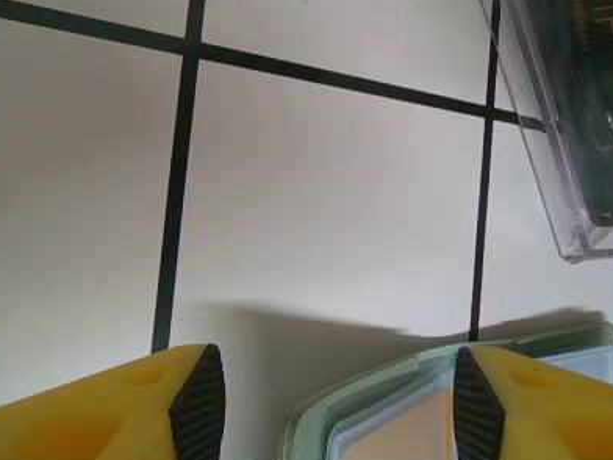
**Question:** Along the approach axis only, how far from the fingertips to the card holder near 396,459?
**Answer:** 0.046 meters

